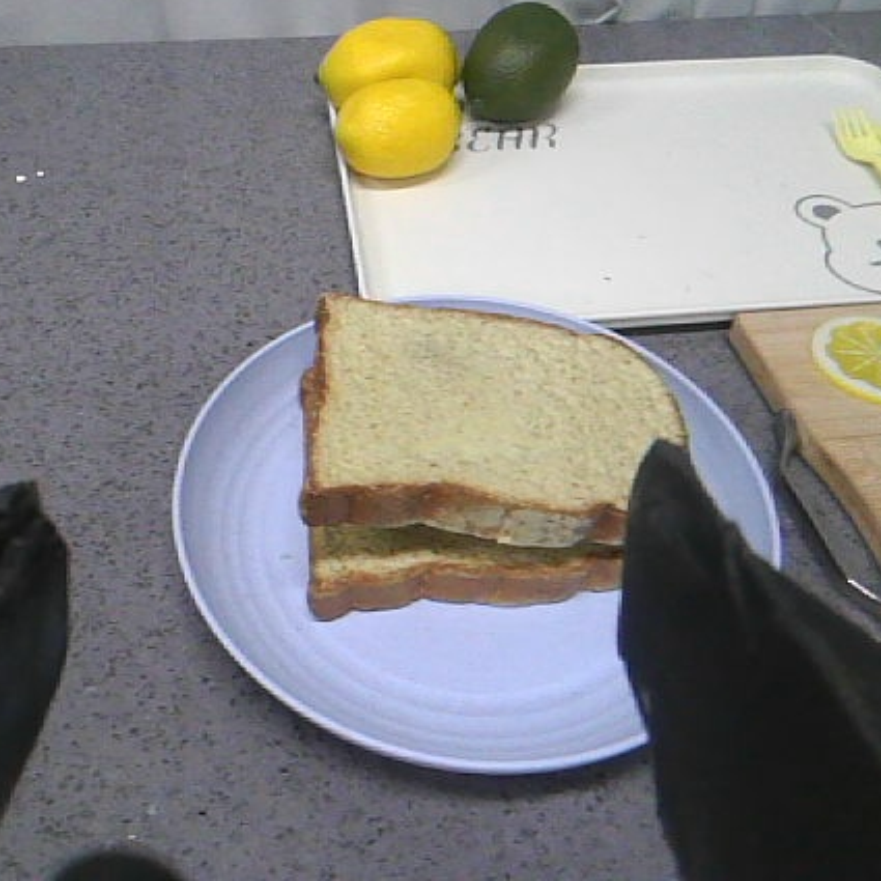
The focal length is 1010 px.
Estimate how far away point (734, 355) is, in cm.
48.7
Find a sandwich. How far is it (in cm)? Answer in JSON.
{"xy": [465, 510], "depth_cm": 34.6}
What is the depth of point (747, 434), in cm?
44.8
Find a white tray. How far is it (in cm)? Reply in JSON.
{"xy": [633, 200], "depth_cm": 58.8}
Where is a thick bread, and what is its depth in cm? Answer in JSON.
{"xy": [477, 405], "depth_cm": 37.9}
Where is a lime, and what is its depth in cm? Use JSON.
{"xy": [521, 61], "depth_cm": 61.3}
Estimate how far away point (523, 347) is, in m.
0.41
